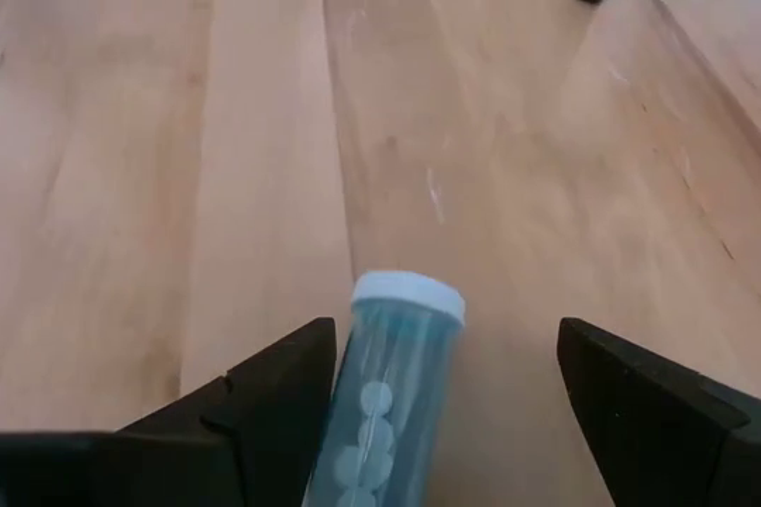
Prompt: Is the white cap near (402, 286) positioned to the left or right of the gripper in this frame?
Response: Left.

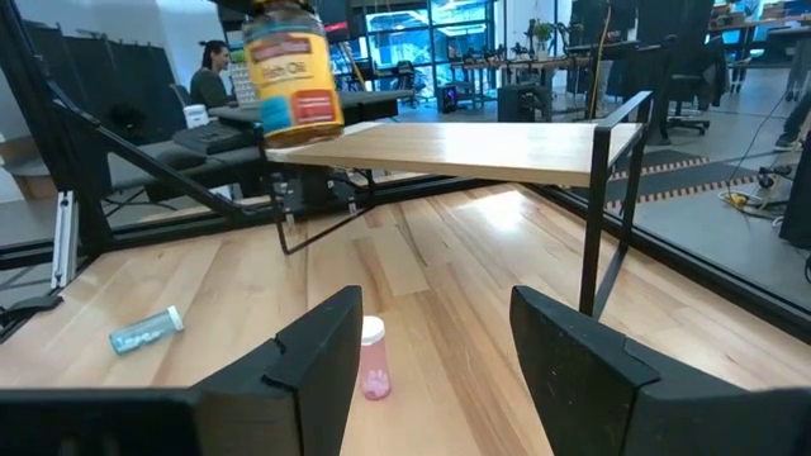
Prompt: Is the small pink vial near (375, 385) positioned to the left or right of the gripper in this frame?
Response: Left.

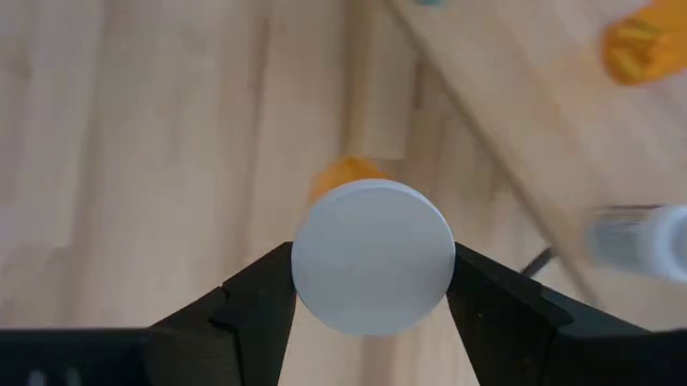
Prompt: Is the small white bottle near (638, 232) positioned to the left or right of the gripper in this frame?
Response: Right.

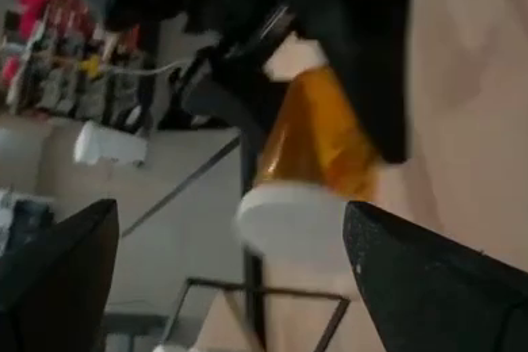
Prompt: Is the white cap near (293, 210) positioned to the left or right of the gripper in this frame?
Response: Right.

